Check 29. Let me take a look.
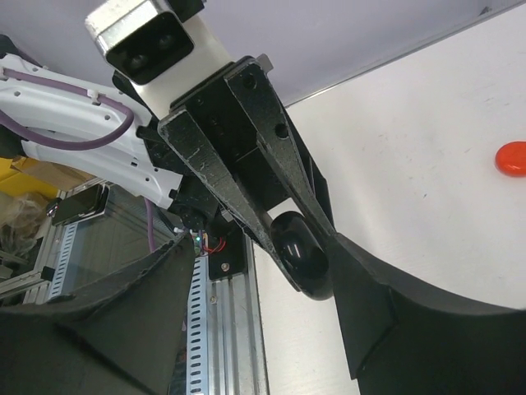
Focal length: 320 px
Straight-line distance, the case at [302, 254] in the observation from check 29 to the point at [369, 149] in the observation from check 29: four hundred nineteen millimetres.
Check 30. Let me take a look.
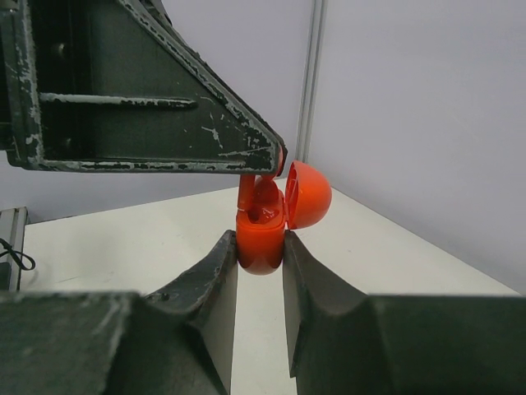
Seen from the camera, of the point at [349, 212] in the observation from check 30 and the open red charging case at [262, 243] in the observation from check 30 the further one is the point at [349, 212] in the observation from check 30.
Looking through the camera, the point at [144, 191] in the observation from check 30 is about eight hundred two millimetres away.
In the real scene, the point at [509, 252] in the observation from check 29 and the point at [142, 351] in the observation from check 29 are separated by four hundred thirty-three millimetres, point to point.
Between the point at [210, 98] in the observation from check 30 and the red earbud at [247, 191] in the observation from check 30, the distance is thirty-eight millimetres.
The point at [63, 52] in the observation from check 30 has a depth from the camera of one hundred five millimetres.
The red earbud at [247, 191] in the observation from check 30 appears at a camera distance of one hundred twenty-eight millimetres.
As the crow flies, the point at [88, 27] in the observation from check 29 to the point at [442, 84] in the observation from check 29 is five hundred forty-four millimetres.
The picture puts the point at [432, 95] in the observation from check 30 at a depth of six hundred nineteen millimetres.
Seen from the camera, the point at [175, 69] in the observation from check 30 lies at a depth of one hundred seven millimetres.
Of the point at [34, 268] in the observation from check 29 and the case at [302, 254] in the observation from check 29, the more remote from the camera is the point at [34, 268] in the observation from check 29.
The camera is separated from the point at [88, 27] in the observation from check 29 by one hundred fifty-four millimetres.
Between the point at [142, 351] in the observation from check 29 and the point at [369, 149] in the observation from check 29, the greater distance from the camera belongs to the point at [369, 149] in the observation from check 29.
